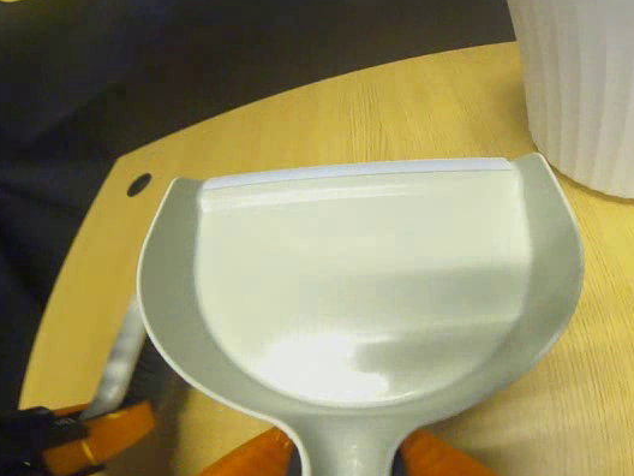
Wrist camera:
> Determine whether the surface at x=368, y=402 or the surface at x=425, y=172 is closer to the camera.
[1] the surface at x=368, y=402 [2] the surface at x=425, y=172
1
> Distance of the surface at x=594, y=190 from the lens?
[1] 15.0 cm [2] 28.9 cm [3] 7.8 cm
2
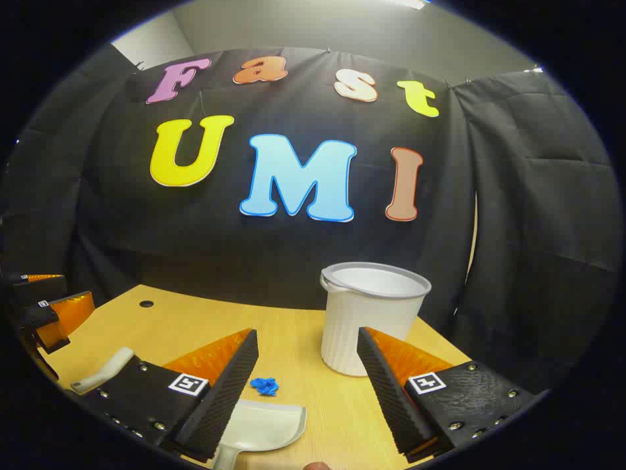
> Distance of the surface at x=474, y=186 from the lens?
[1] 81.9 cm [2] 145.6 cm
1
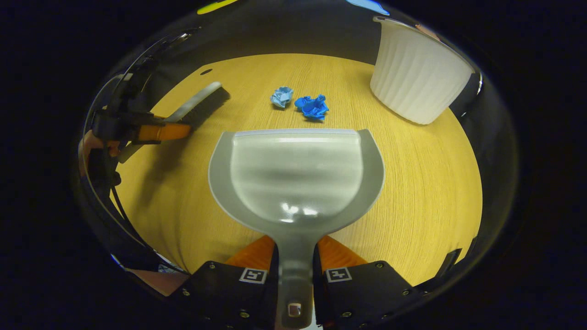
> Distance of the surface at x=292, y=190 from the lens?
[1] 17.2 cm [2] 31.6 cm
1
